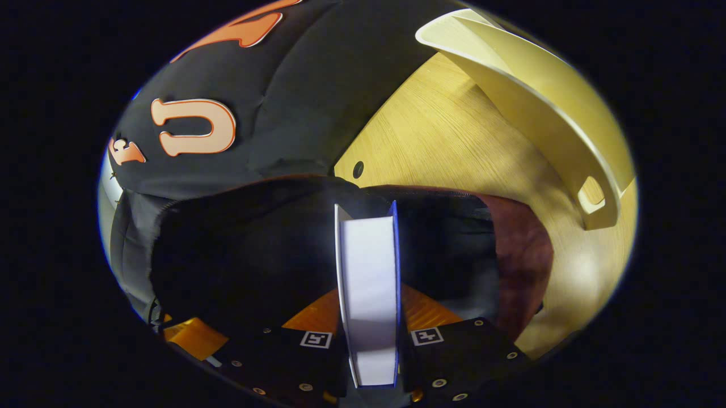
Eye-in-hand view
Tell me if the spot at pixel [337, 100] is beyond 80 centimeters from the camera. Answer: No
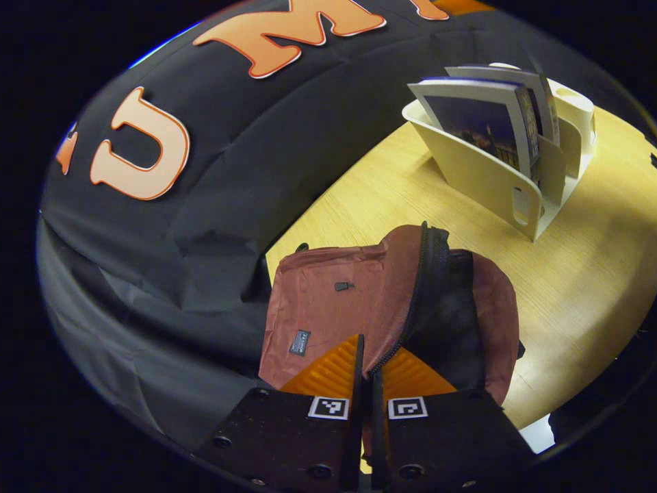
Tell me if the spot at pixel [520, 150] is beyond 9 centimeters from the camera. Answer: Yes
